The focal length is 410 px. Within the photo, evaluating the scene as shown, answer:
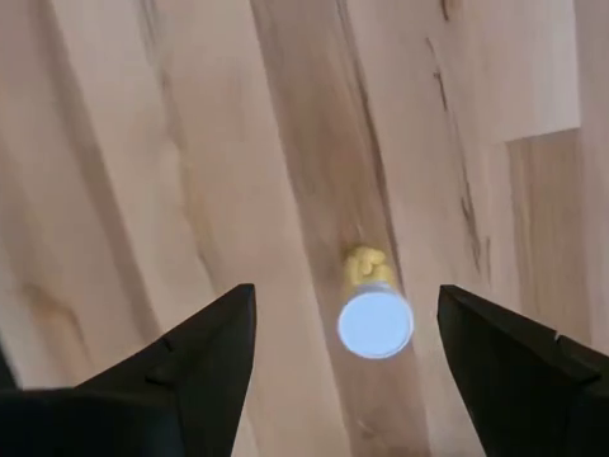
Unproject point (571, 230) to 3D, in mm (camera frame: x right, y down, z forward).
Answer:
(121, 1, 183)

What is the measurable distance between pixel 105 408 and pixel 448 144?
0.171m

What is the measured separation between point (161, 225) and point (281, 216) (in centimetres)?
5.9

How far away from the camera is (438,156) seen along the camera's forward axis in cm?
18.2

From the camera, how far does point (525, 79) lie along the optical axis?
0.563 feet

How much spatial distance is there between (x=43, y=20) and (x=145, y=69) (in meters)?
0.050

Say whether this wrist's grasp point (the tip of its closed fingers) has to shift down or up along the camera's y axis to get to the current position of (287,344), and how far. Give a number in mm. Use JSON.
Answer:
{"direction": "down", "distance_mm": 40}

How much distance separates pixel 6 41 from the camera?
191 millimetres

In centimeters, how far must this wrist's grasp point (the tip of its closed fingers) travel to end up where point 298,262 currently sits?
9.3

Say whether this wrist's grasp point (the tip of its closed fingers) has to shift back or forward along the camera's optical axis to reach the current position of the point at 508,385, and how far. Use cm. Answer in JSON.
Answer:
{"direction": "back", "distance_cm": 3.5}

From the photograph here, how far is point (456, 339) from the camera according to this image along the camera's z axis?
9.4 centimetres

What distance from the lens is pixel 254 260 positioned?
0.202 meters

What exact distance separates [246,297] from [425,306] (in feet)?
0.412

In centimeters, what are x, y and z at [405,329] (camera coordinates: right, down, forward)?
(3.4, 3.4, 13.9)

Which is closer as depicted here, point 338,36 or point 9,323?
point 338,36

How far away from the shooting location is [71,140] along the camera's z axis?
7.80 inches

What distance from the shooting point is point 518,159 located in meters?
0.179

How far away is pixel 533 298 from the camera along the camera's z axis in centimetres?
19.2

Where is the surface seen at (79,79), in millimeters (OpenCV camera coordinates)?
(-104, -69, 191)

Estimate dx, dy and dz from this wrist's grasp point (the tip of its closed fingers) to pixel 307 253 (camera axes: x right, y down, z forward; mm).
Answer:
(-12, -7, 90)

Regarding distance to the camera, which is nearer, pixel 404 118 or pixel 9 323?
pixel 404 118

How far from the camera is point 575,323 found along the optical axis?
193 millimetres

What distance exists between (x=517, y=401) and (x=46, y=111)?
0.721 feet

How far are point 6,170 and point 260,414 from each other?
178 millimetres
